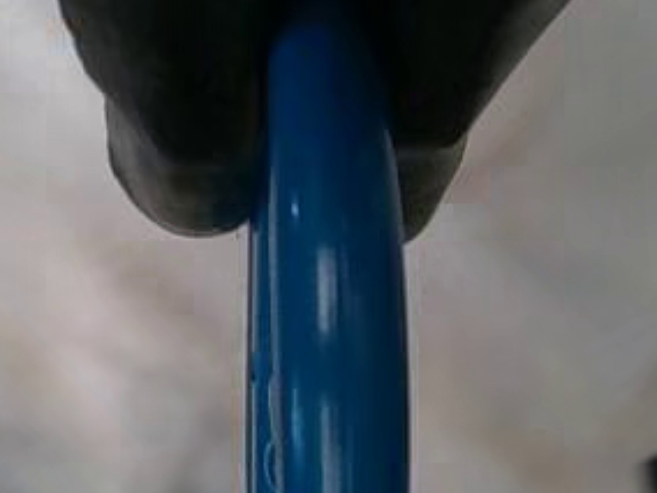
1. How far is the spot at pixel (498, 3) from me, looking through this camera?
6.7 cm
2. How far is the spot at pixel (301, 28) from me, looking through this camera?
6.5 cm
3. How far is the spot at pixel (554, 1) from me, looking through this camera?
6.9 cm
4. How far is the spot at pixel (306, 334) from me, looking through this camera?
6.3 cm
